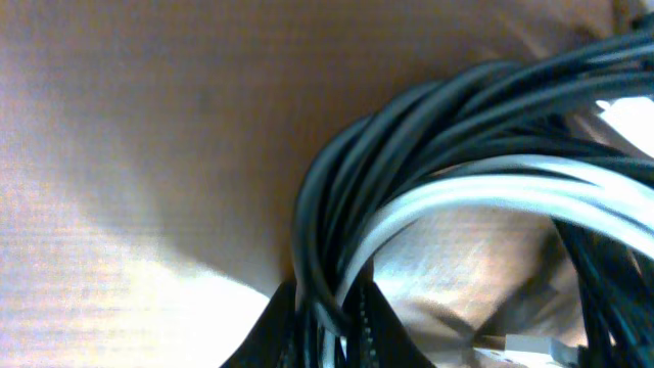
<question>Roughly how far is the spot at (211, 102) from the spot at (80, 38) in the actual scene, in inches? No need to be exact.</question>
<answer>1 inch.</answer>
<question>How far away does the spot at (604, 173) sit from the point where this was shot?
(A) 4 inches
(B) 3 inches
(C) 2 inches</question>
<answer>B</answer>
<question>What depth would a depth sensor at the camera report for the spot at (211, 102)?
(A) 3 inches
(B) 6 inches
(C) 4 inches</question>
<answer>A</answer>
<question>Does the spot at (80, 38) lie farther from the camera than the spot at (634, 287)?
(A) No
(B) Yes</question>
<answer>A</answer>
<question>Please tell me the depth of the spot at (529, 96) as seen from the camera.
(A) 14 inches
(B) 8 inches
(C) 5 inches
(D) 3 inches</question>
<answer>D</answer>
